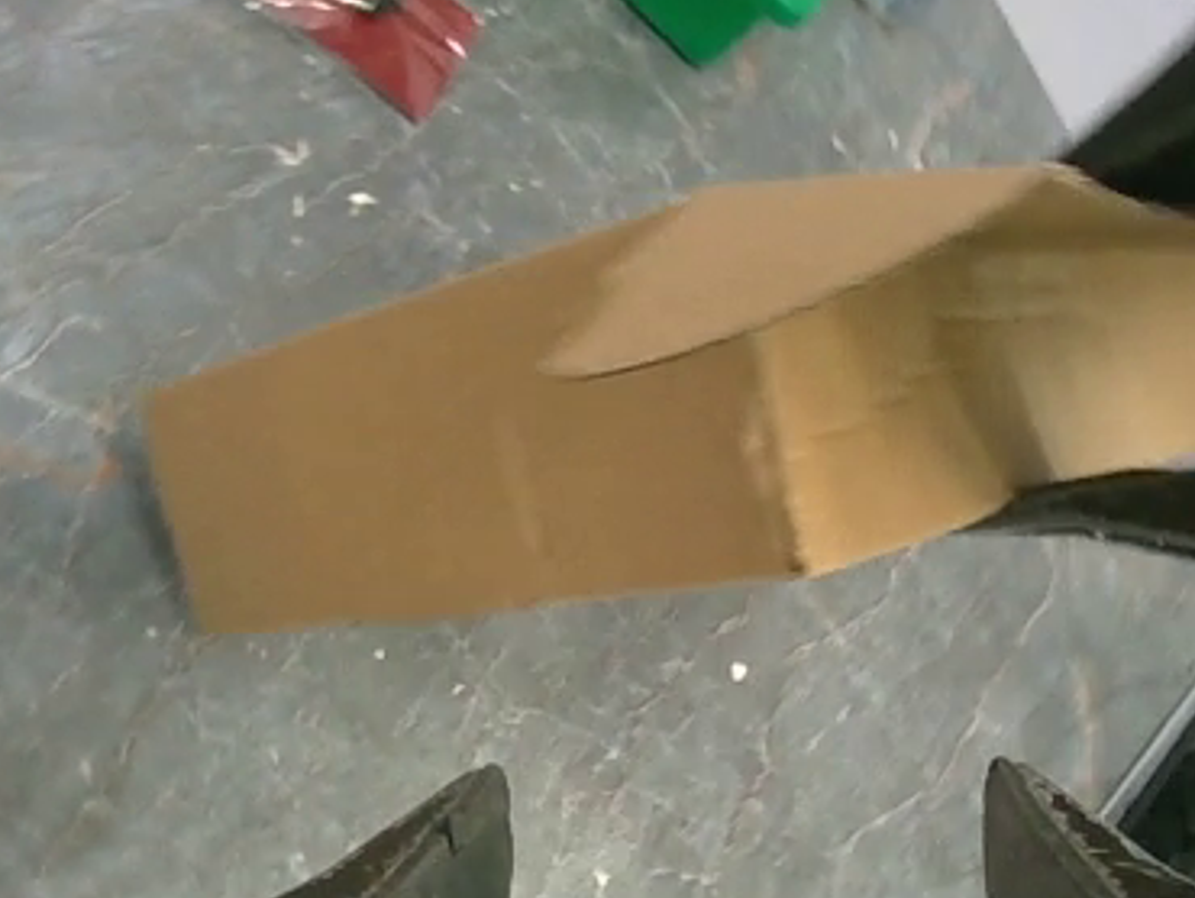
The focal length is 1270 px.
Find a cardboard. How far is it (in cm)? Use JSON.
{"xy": [776, 376], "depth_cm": 20.0}
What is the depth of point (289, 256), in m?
0.39
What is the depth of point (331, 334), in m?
0.26
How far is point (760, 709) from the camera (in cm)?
46.0
